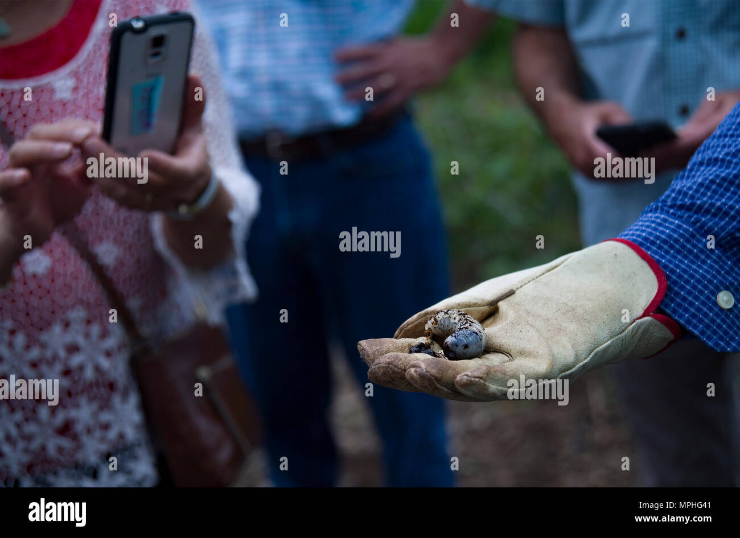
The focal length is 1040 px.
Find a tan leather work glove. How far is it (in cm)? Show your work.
Location: (537, 326)
Edges: (369, 375), (664, 288)
Size in the image = sqrt((664 - 369)^2 + (375 - 288)^2) = 308 px
True size ≈ 25.2 cm
Depth = focal length * true size / size in the image = 1040 * 25.2 / 308 = 85.1 cm
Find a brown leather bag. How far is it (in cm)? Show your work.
Location: (174, 397)
Edges: (72, 222), (236, 478)
Size in the image = sqrt((236 - 72)^2 + (478 - 222)^2) = 304 px
True size ≈ 31.8 cm
Depth = focal length * true size / size in the image = 1040 * 31.8 / 304 = 108.8 cm
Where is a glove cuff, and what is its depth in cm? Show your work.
Location: (658, 294)
Edges: (628, 239), (673, 343)
Size in the image = sqrt((673 - 628)^2 + (343 - 239)^2) = 113 px
True size ≈ 9.4 cm
Depth = focal length * true size / size in the image = 1040 * 9.4 / 113 = 86.5 cm
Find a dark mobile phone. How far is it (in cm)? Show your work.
Location: (147, 82)
Edges: (132, 154), (160, 15)
Size in the image = sqrt((160 - 132)^2 + (154 - 15)^2) = 142 px
True size ≈ 13.5 cm
Depth = focal length * true size / size in the image = 1040 * 13.5 / 142 = 98.9 cm
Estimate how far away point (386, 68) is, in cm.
139.5
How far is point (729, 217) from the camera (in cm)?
85.6
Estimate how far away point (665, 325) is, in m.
0.864
